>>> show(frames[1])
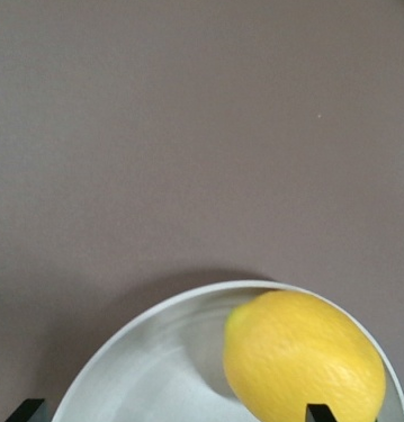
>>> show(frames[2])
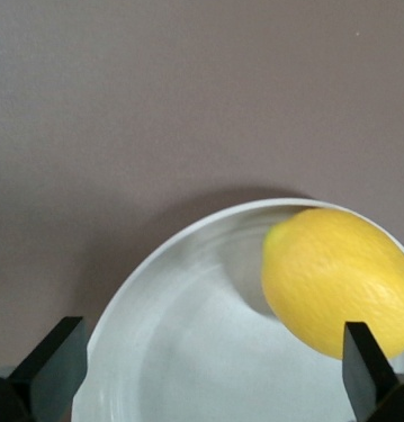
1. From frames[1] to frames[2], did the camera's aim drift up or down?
down
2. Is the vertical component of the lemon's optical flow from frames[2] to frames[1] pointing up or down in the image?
down
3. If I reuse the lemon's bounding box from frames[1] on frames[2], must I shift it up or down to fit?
up
